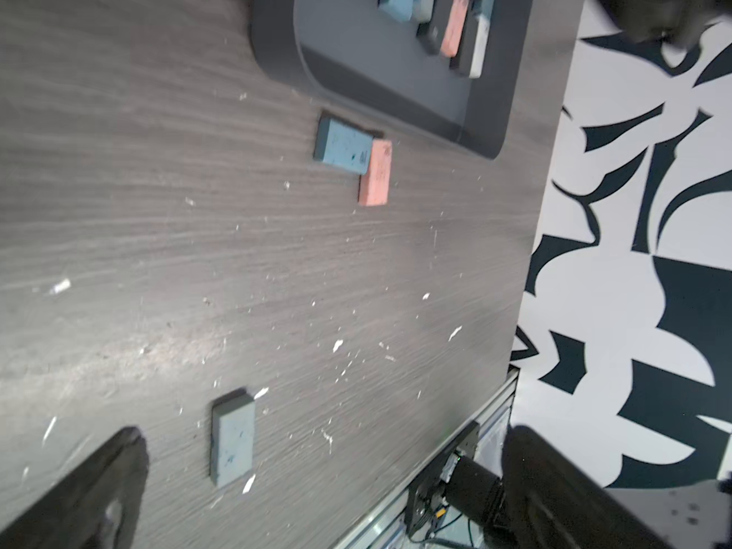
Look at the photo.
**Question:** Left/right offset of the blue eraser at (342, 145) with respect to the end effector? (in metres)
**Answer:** 0.017 m to the right

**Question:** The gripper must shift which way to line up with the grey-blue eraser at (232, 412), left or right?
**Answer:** Left

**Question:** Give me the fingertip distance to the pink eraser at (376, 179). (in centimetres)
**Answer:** 20.3 cm

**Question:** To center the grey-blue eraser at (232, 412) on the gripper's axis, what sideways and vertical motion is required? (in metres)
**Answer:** 0.049 m to the left; 0.092 m down

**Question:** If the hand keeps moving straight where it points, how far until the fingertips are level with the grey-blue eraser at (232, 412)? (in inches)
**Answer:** 3.4 in

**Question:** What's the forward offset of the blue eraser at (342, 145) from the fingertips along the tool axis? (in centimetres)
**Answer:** 17.6 cm

